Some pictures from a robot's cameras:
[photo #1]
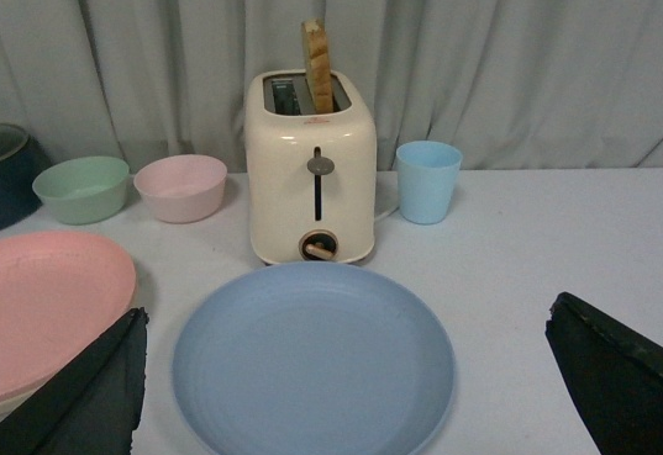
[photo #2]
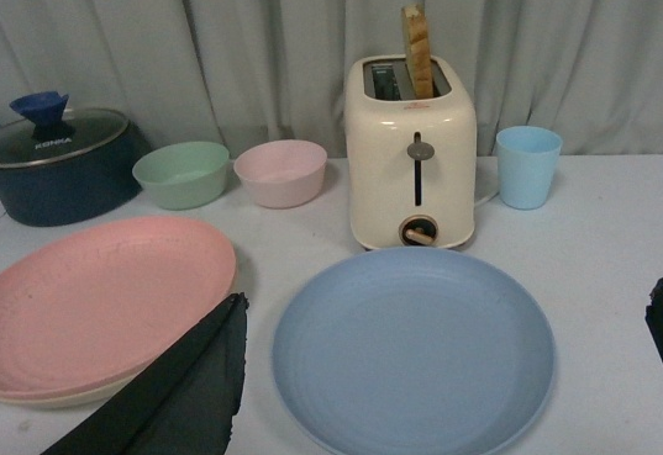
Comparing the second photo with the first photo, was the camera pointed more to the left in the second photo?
Yes.
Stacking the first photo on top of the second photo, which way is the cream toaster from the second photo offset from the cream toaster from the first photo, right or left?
Right.
